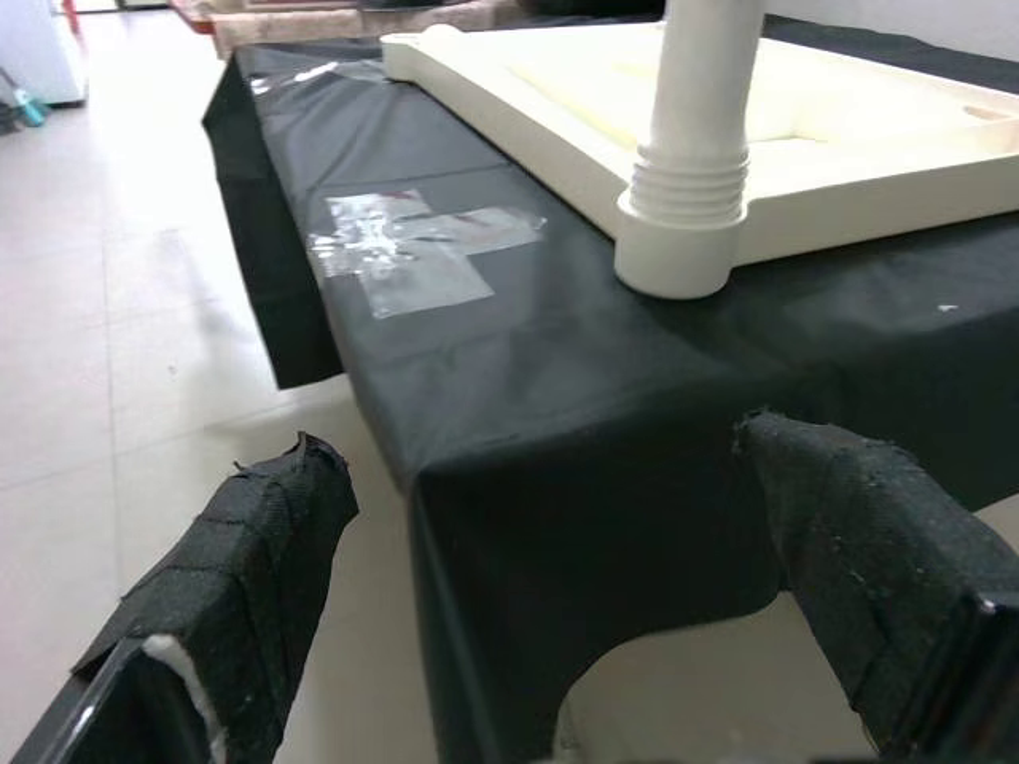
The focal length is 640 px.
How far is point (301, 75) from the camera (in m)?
0.687
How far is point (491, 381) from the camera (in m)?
0.247
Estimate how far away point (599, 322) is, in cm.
28.2
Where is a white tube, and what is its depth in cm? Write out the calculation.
Pixel: (685, 207)
Edges: (644, 143), (747, 152)
Apparent size = sqrt((747 - 644)^2 + (152 - 143)^2) = 103 px
Physical size ≈ 4.3 cm
Depth = focal length * physical size / apparent size = 640 * 4.3 / 103 = 26.7 cm
